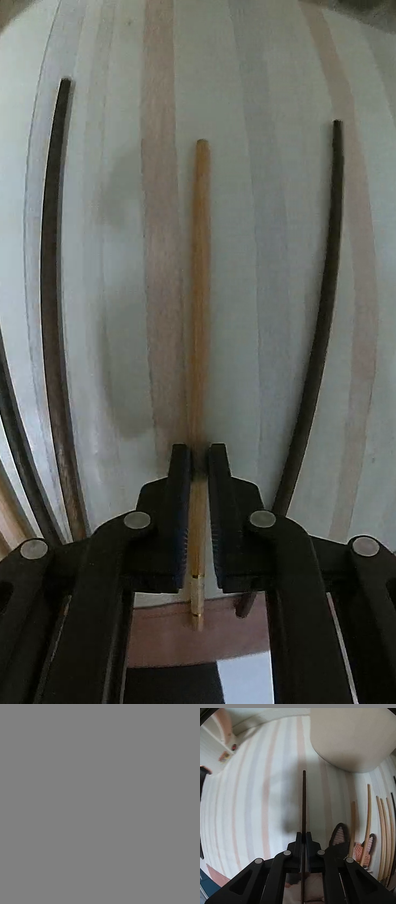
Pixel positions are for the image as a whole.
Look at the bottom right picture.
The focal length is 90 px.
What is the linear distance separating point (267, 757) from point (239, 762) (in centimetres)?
9.1

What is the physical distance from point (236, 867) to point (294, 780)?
0.240 meters

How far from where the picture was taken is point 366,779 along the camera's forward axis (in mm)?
144

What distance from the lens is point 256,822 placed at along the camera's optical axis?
159 millimetres

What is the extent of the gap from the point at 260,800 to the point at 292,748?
0.129 meters

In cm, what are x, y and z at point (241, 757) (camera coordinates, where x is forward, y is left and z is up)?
(19.6, 16.0, 13.7)

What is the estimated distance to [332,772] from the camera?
6.10 inches

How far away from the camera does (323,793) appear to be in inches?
5.96

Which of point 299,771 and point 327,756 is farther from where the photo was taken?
point 299,771

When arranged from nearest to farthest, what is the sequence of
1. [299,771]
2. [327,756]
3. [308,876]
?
[308,876]
[327,756]
[299,771]

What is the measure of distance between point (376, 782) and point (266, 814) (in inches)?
9.18

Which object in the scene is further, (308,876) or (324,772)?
(324,772)

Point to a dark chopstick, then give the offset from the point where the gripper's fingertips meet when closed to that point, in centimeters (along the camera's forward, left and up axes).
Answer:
(304, 801), offset (2.3, -0.3, 4.8)

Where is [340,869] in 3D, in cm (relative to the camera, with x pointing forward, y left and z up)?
(5.7, -3.4, -5.2)

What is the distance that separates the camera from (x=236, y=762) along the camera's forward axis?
0.196m

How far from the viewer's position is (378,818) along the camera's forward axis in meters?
0.131

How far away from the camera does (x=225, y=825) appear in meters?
0.170

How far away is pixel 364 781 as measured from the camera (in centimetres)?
14.5
